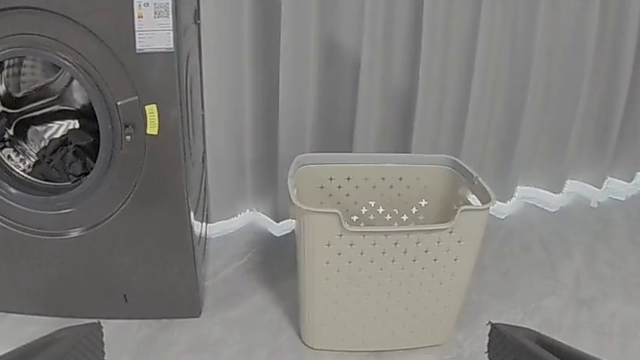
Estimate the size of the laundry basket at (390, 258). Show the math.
True size ≈ 41.8 cm
Endpoints: (390, 154), (390, 349)
Size in pixels = 349 − 154 = 195 px
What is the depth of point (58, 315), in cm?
83.3
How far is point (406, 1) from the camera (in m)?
1.126
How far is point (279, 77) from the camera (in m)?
1.139
